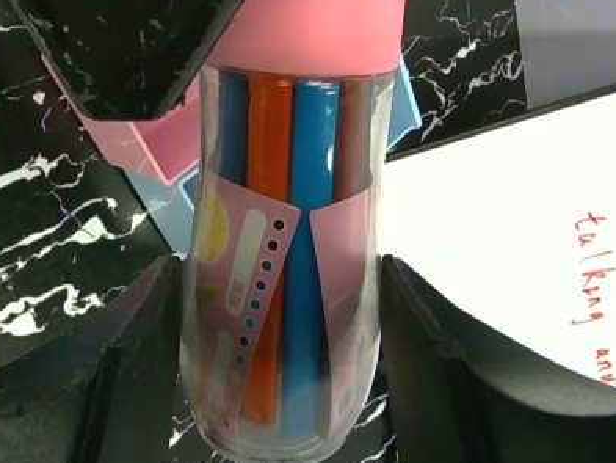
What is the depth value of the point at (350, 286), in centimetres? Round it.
~13 centimetres
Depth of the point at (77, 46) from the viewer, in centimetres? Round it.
~7 centimetres
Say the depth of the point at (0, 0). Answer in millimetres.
~294 millimetres
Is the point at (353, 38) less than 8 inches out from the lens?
yes
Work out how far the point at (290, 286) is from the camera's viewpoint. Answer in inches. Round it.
~5 inches
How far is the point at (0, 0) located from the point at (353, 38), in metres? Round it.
~0.26 metres
